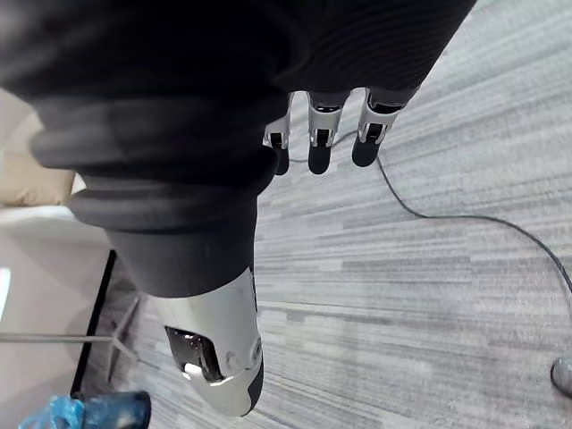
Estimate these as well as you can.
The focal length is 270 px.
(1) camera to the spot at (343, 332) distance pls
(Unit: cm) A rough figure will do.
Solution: Looks like 69cm.
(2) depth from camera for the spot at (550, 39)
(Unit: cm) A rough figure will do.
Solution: The camera is 58cm from the spot at (550, 39).
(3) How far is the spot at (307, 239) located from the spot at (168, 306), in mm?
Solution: I'd say 814mm.
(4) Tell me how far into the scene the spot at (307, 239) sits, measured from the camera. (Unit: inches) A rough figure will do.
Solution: I'd estimate 34in.
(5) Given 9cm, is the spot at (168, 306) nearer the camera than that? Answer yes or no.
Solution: yes
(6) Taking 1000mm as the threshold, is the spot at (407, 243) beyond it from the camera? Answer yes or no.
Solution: no
